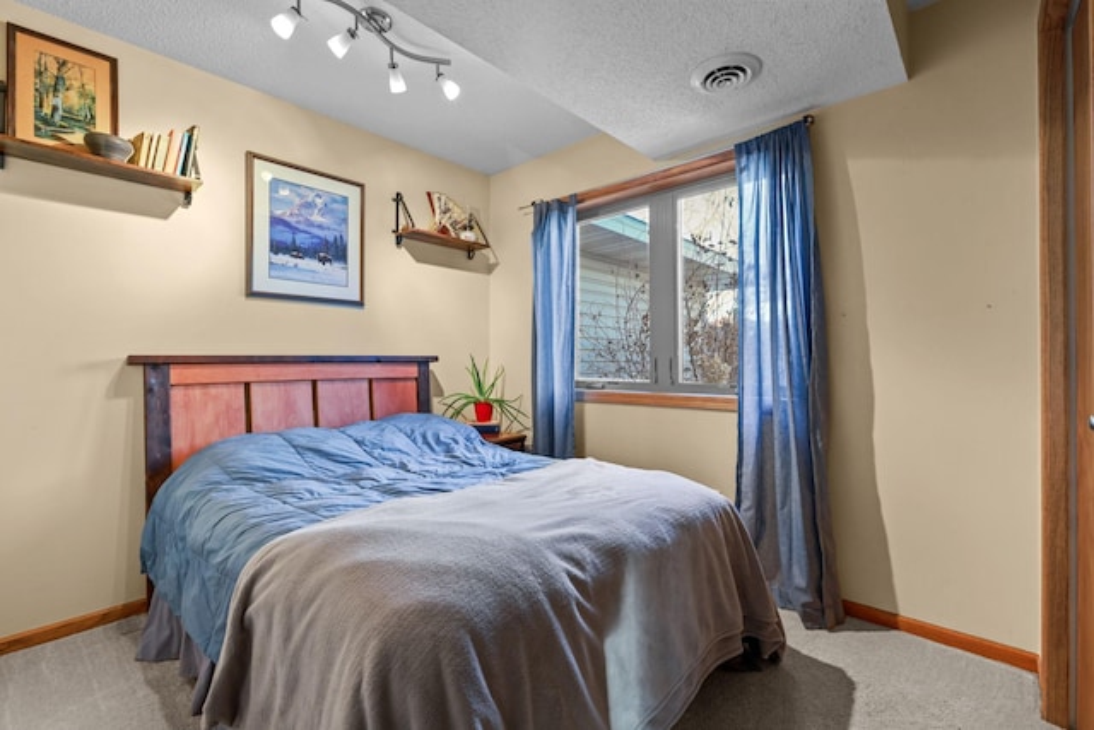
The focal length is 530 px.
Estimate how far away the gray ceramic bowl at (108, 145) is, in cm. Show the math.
Endpoints: (83, 138), (133, 153)
True span ≈ 21.8 cm
Span in pixels = sqrt((133 - 83)^2 + (153 - 138)^2) = 52 px
Depth = focal length * true span / span in pixels = 530 * 21.8 / 52 = 222.2 cm
